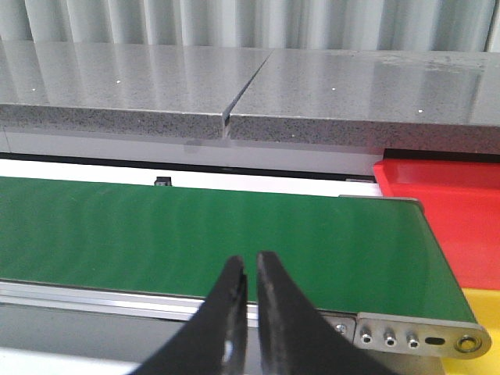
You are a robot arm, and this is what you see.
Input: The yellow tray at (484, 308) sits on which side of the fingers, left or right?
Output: Right
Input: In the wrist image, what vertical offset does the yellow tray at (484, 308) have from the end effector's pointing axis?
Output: 14.2 centimeters down
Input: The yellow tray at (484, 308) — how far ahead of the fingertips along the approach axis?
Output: 16.6 centimeters
